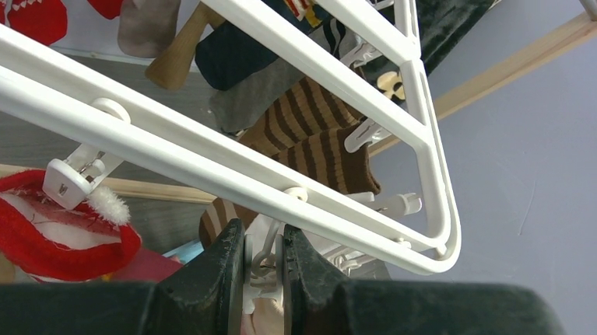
Operator: How far do the arm's fingertips sit from the white peg at (265,260)? Reply in plain English.
Robot: 0.015 m away.
